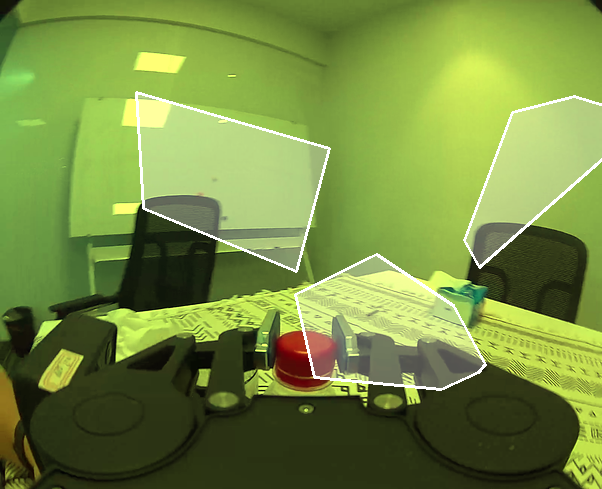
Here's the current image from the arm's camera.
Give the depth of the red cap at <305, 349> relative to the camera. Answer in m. 0.11 metres
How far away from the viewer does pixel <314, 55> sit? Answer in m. 2.18 metres
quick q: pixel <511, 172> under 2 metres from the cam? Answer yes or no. Yes
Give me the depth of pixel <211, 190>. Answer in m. 1.73 metres
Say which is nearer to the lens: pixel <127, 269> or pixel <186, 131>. Pixel <127, 269>
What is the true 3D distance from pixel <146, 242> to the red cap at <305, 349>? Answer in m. 1.04 metres
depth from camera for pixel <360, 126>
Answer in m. 2.03 metres
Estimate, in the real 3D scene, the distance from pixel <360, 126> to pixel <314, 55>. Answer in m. 0.97 metres
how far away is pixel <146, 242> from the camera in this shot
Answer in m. 0.96 metres
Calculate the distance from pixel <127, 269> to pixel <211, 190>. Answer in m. 0.93 metres
